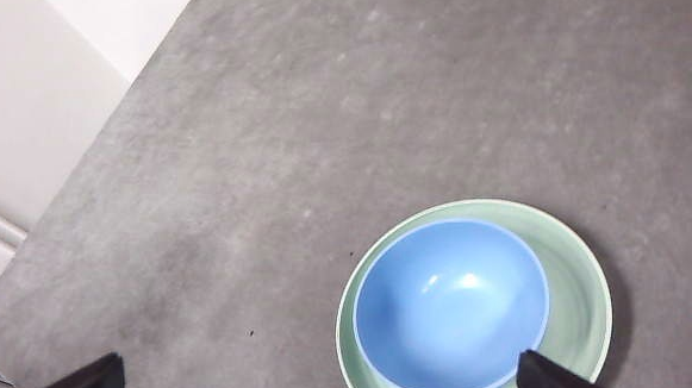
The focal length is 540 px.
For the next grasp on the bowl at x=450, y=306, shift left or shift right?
right

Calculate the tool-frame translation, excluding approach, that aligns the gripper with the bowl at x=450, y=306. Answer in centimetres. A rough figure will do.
right by 10 / down by 13

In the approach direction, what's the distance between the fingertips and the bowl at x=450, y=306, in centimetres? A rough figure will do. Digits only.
27

